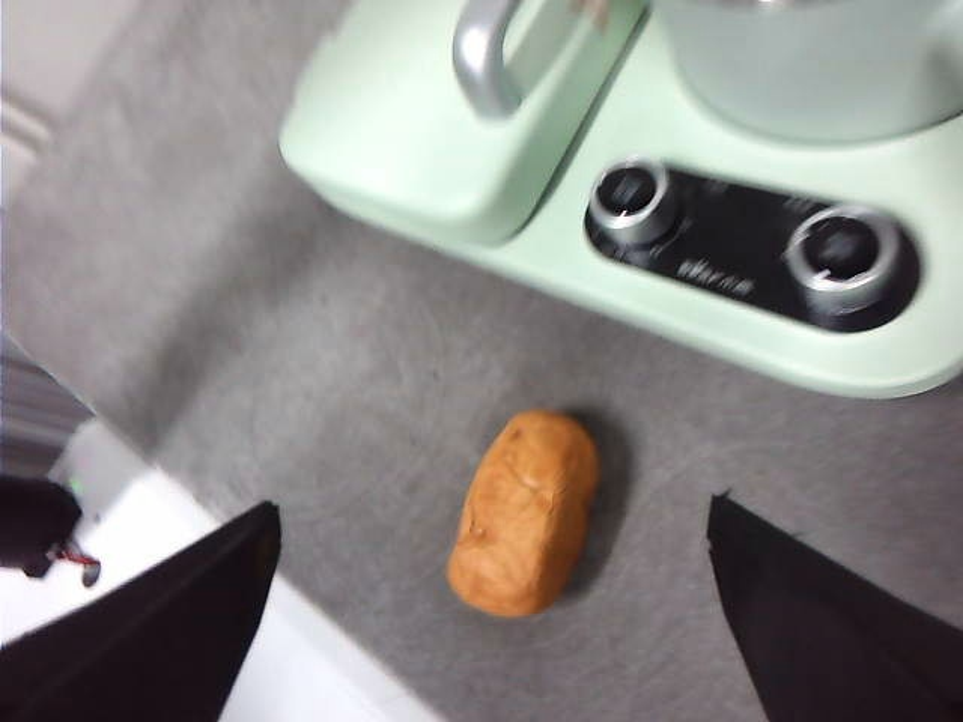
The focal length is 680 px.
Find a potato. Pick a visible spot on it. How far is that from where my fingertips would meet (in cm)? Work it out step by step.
Where the fingertips would meet: pixel (499, 521), depth ≈ 12.3 cm
Potato: pixel (525, 513), depth ≈ 28.5 cm
Forward = object depth − fingertip depth = 28.5 − 12.3 = 16.2 cm
Right of the fingertips ≈ 1.3 cm
Down from the fingertips ≈ 3.6 cm
Total distance = √(forward² + right² + down²) = √(16.2² + 1.3² + 3.6²) = 16.6 cm
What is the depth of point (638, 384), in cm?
33.0
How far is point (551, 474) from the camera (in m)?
0.289
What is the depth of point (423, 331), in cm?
40.1
